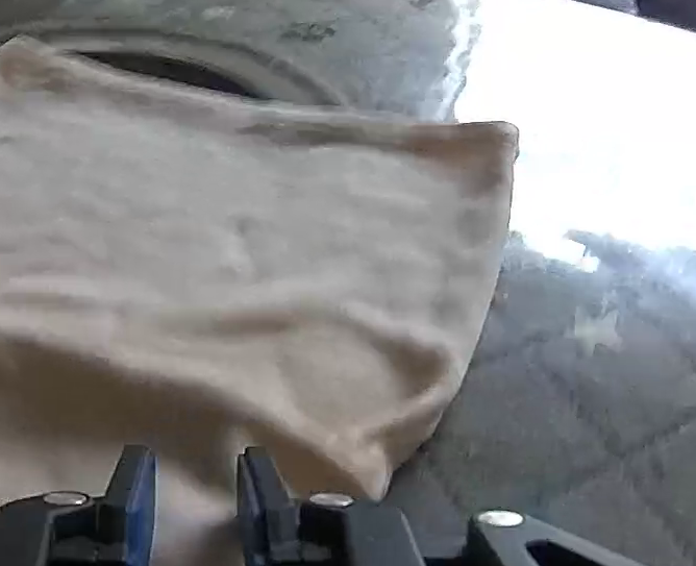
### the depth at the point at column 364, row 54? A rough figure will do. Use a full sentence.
In camera coordinates, the point at column 364, row 54 has a depth of 445 mm.

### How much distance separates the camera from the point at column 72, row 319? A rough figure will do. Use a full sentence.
Seen from the camera, the point at column 72, row 319 lies at a depth of 245 mm.

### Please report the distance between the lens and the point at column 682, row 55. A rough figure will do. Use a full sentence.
Along the camera's viewing axis, the point at column 682, row 55 is 507 mm out.

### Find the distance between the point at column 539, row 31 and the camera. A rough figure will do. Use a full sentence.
Along the camera's viewing axis, the point at column 539, row 31 is 503 mm out.

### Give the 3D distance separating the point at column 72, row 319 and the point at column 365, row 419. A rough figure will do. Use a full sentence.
The direct distance between the point at column 72, row 319 and the point at column 365, row 419 works out to 103 mm.

